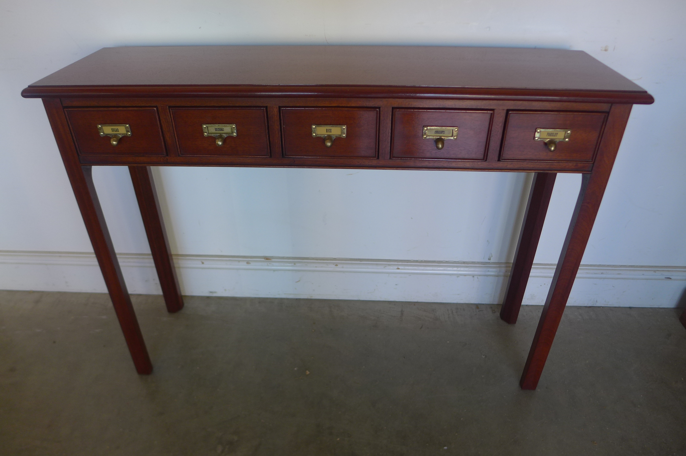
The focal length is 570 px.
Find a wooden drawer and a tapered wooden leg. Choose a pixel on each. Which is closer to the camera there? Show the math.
Wooden drawer: at (560, 121), depth ≈ 111.3 cm
Tapered wooden leg: at (575, 244), depth ≈ 126.1 cm
Compare the depths: 111.3 < 126.1
Closer to the camera: wooden drawer
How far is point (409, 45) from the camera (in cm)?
140.3
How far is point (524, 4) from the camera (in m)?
1.345
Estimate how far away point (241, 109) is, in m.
1.137
